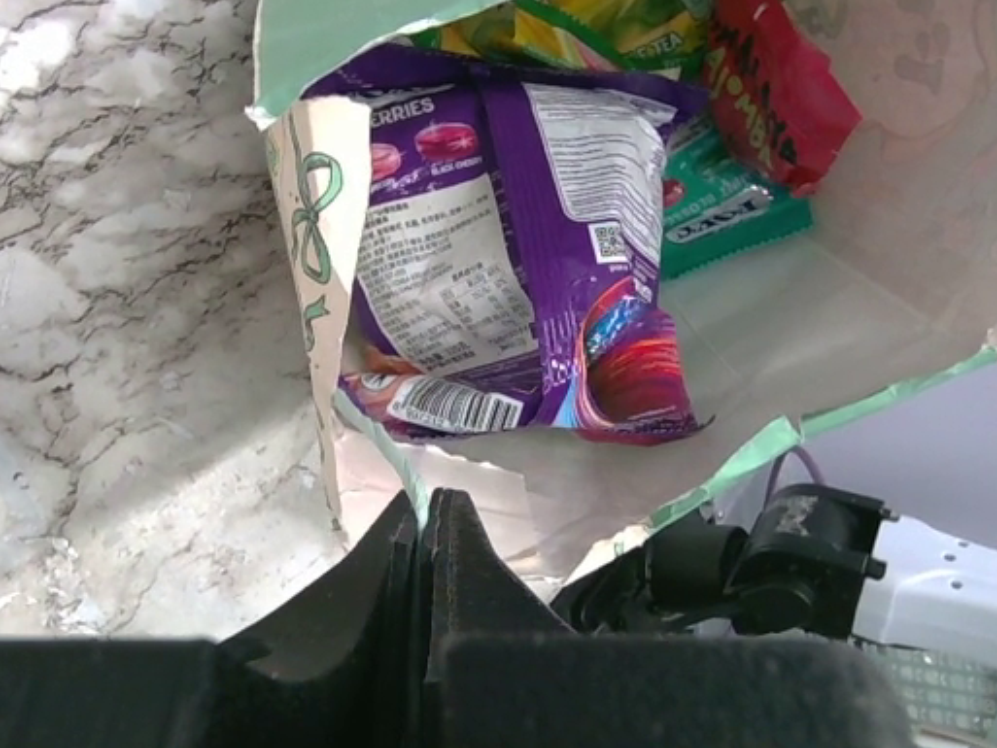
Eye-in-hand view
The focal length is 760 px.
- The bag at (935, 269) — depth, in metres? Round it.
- Estimated at 0.23 metres.
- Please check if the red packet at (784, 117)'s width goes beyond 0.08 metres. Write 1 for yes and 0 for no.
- 0
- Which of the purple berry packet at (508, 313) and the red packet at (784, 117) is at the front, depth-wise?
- the purple berry packet
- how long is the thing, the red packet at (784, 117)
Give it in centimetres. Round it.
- I'd put the red packet at (784, 117) at 7 centimetres.
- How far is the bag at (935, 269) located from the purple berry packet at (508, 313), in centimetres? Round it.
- Around 13 centimetres, point to point.
